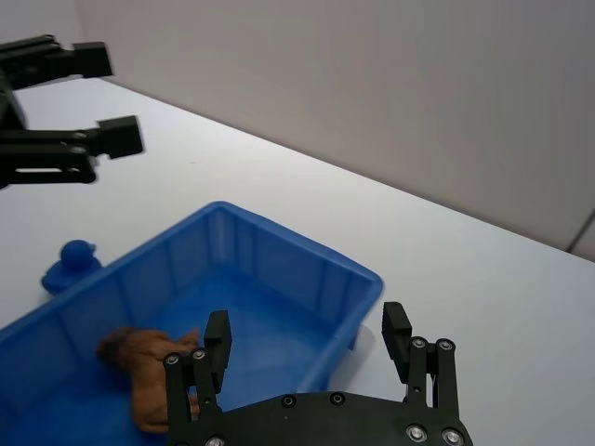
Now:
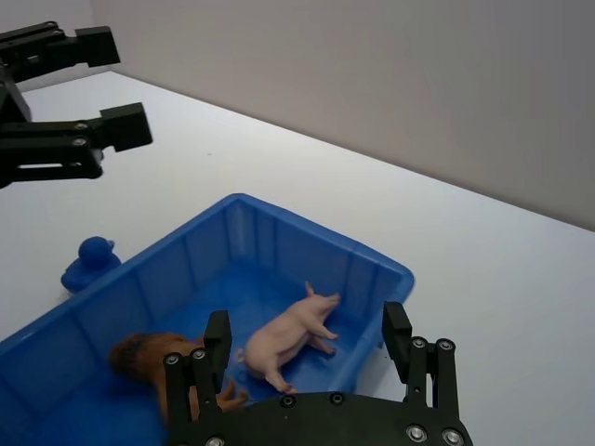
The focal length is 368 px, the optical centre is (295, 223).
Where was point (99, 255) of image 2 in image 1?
[80, 257]
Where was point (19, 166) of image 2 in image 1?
[18, 170]
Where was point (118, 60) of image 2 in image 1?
[111, 73]
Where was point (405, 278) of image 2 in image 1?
[376, 284]
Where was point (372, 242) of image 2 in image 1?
[347, 251]
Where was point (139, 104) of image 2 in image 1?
[133, 117]
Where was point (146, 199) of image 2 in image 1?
[129, 205]
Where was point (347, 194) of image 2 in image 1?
[324, 205]
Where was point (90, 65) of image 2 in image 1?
[84, 76]
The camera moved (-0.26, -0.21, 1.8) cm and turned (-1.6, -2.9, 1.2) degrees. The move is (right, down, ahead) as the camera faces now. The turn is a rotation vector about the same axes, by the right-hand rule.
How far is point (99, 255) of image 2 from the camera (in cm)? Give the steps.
Same point in image 1: (80, 257)
Lens distortion: small
Corrected for the turn = (80, 257) rotated by (1.6, 2.9, -1.2) degrees = (105, 250)
Shift in x = 105 - 99 = 6 px, too small to triangulate
Estimated depth ~ 32.2 cm
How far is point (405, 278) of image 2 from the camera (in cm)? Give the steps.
Same point in image 1: (376, 284)
Lens distortion: small
Corrected for the turn = (376, 284) rotated by (1.6, 2.9, -1.2) degrees = (397, 272)
Shift in x = 397 - 405 = -8 px, too small to triangulate
Estimated depth ~ 26.3 cm
